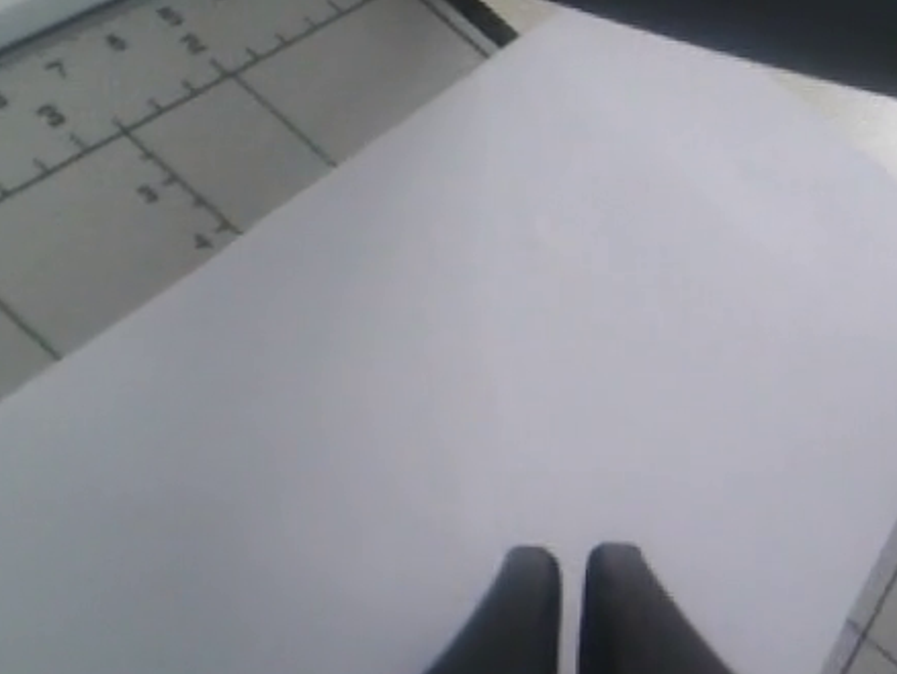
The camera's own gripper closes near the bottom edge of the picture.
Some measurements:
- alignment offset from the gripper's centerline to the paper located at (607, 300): right by 0.1 cm, up by 2.7 cm
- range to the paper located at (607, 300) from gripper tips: 7.0 cm
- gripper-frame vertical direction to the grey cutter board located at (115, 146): up
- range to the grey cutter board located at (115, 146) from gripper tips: 10.4 cm
